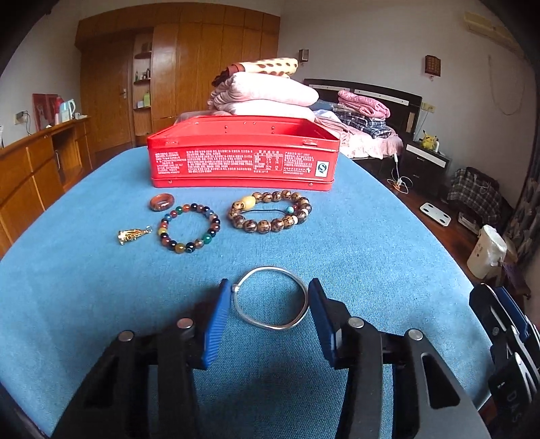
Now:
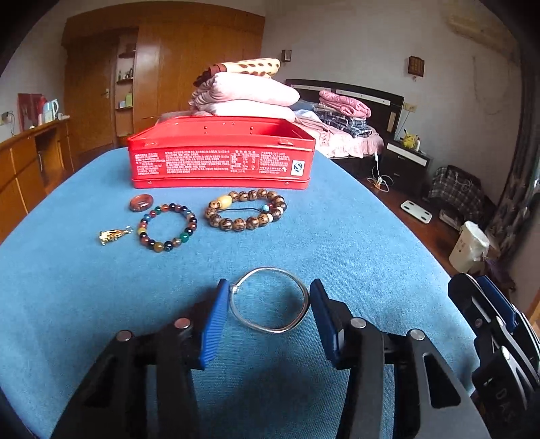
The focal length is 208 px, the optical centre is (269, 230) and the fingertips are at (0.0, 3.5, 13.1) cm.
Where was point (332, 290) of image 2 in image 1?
[358, 296]
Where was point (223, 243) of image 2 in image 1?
[248, 246]
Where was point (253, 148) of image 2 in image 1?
[276, 148]
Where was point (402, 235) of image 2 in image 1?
[426, 239]
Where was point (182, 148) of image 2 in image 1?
[204, 147]
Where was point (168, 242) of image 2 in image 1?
[190, 243]
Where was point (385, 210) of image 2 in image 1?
[409, 213]
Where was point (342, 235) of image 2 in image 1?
[367, 239]
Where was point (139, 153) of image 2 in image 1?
[159, 151]
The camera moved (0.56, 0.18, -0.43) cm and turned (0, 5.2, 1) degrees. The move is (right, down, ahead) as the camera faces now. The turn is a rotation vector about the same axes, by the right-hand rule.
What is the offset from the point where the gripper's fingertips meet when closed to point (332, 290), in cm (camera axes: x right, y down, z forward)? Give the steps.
Match in image 1: (358, 296)
Lens distortion: too large to triangulate
Estimated depth ≈ 13.6 cm
Right of the camera ≈ 4.4 cm
Down from the camera ≈ 4.2 cm
Offset = (right, down, depth) − fingertips = (4.4, 4.2, 13.6) − (0.0, 3.5, 13.1) = (4.4, 0.7, 0.5) cm
Between the fingers? maybe
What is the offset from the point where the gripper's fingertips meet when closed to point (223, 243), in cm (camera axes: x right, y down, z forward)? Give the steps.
Match in image 1: (248, 246)
Lens distortion: small
Corrected for the turn = (248, 246) rotated by (0, -5.2, -1) degrees = (229, 247)
Disparity in x = 229 − 223 = 6 px, too small to triangulate
Estimated depth ≈ 16.5 cm
Right of the camera = (x − centre x) × depth ÷ focal length = (223 − 269) × 16.5 ÷ 208 = -3.6 cm
Down from the camera = (y − centre y) × depth ÷ focal length = (243 − 230) × 16.5 ÷ 208 = 1.0 cm
Offset = (right, down, depth) − fingertips = (-3.6, 1.0, 16.5) − (0.0, 3.5, 13.1) = (-3.6, -2.5, 3.4) cm
Between the fingers? no
